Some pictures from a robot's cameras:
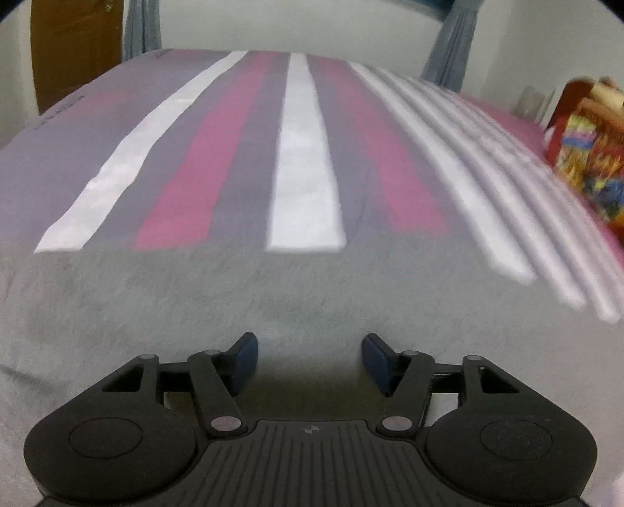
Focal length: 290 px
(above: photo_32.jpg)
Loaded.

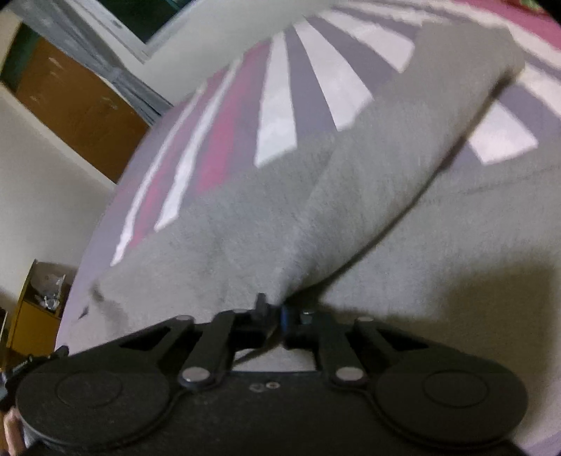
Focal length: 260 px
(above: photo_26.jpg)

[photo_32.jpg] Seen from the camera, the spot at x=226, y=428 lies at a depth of 2.3 inches.
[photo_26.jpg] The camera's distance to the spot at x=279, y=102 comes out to 15.7 inches.
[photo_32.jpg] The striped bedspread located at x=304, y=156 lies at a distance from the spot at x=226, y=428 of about 10.0 inches.
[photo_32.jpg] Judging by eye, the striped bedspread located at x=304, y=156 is 10.5 inches from the camera.
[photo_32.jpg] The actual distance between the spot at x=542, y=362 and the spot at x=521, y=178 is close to 15.4 inches.
